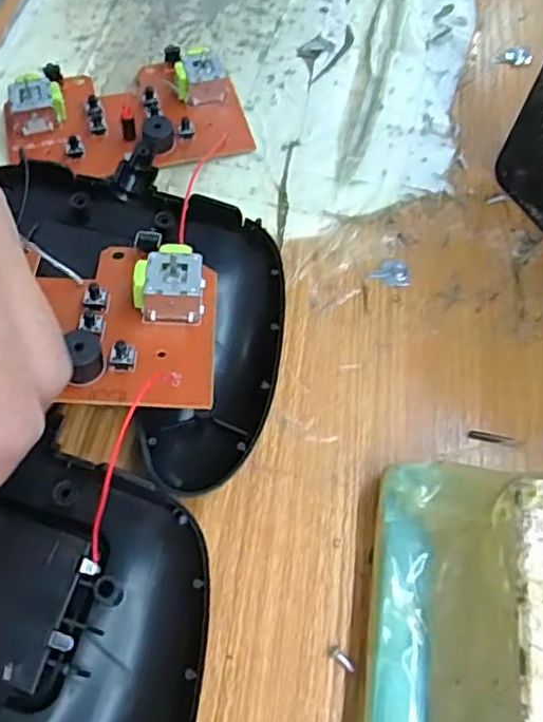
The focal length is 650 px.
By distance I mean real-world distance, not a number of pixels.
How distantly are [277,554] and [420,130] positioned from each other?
0.549 feet

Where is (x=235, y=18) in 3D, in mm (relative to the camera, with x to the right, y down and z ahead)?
(-17, -155, 275)

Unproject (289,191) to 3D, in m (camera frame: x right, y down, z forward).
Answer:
(0.006, -0.063, 0.233)

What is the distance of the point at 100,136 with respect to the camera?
234 millimetres

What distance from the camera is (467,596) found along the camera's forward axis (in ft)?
0.51

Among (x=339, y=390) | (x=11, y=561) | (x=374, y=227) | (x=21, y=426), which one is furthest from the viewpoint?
(x=374, y=227)

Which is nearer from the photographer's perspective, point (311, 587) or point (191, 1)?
point (311, 587)

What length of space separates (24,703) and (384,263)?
6.48 inches

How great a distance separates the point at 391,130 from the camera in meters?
0.25

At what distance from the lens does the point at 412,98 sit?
0.845 ft

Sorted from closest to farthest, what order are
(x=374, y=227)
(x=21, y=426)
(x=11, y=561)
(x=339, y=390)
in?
1. (x=21, y=426)
2. (x=11, y=561)
3. (x=339, y=390)
4. (x=374, y=227)

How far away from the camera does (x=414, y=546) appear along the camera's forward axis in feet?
0.56

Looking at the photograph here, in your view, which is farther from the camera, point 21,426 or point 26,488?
point 26,488

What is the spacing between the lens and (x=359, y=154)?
9.58 inches

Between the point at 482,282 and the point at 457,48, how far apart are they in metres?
0.12

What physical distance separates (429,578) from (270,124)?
0.17 meters

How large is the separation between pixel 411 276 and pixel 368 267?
0.58 inches

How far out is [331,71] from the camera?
0.26m

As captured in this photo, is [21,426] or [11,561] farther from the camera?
[11,561]

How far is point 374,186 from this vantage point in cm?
23.7

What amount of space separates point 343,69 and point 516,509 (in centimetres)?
19.3

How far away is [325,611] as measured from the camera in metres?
0.18

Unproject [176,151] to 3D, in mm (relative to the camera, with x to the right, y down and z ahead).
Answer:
(-36, -81, 236)
